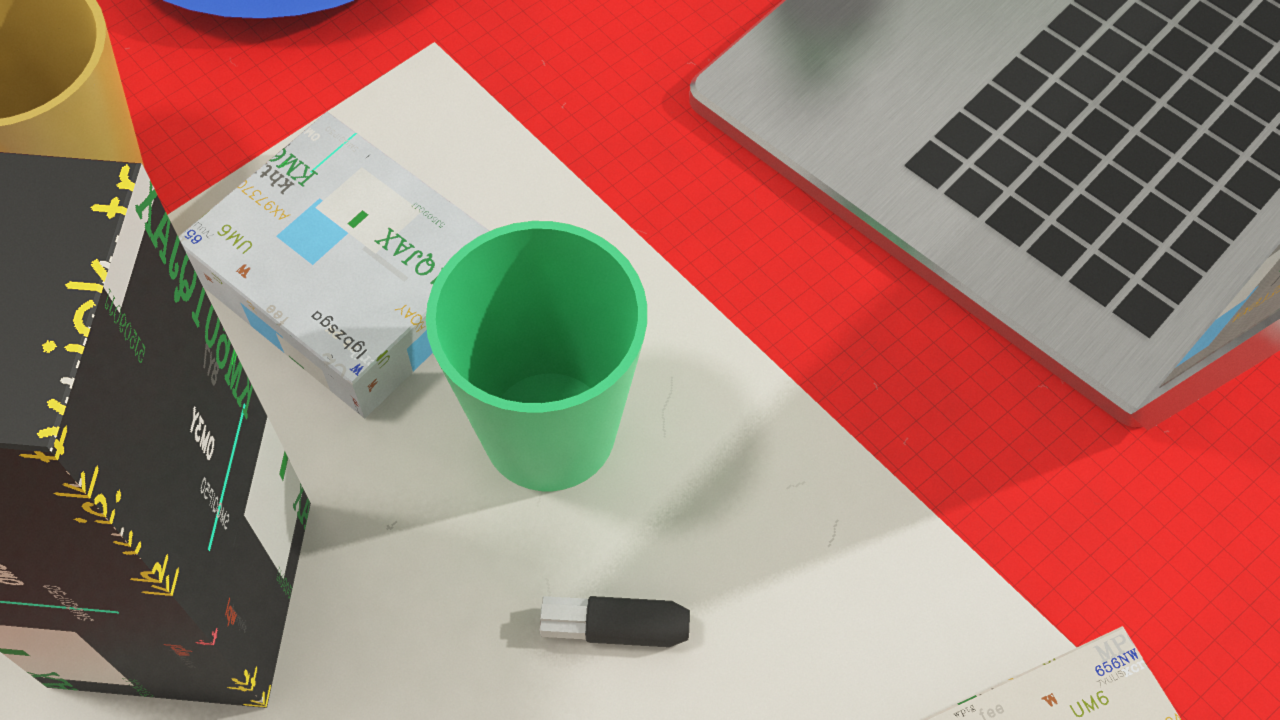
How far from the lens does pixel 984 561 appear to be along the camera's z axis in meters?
0.48

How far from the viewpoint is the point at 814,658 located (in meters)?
0.47

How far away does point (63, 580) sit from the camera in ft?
1.17

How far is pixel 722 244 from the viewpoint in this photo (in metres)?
0.54

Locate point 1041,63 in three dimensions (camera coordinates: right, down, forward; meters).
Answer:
(0.160, -0.118, 0.571)

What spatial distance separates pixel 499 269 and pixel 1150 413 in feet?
0.75

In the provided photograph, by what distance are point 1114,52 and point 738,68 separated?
5.97 inches

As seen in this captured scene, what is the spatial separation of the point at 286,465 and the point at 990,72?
0.31m

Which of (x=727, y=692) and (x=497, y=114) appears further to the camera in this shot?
(x=497, y=114)

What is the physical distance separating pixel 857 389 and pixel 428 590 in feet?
0.55

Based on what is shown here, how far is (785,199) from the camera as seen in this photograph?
0.55m

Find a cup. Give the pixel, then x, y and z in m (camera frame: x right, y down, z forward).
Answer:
(540, 346), at (-0.035, -0.005, 0.498)

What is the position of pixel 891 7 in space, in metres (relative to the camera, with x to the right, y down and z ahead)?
(0.103, -0.144, 0.585)

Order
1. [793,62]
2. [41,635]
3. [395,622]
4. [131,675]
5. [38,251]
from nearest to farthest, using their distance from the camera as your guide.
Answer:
[38,251]
[41,635]
[131,675]
[395,622]
[793,62]

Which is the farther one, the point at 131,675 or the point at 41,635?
the point at 131,675

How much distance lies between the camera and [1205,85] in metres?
0.57

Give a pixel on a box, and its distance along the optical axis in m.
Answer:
(333,259), 0.506 m

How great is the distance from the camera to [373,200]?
0.52 meters

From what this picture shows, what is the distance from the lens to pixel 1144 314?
1.693ft
